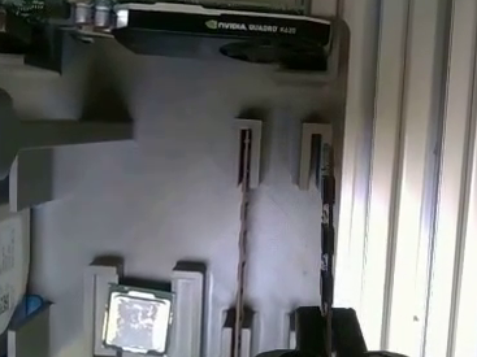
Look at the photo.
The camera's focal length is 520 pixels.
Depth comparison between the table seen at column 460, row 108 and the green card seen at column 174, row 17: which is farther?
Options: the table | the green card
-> the table
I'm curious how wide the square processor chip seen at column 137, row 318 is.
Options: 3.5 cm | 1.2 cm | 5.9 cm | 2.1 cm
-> 3.5 cm
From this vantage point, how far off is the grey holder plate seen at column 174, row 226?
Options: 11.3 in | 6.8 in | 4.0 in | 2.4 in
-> 11.3 in
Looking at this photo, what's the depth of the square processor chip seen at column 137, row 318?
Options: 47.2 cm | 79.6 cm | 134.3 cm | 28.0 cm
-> 28.0 cm
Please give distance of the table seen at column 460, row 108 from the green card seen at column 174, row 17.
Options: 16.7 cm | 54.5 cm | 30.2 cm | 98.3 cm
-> 16.7 cm
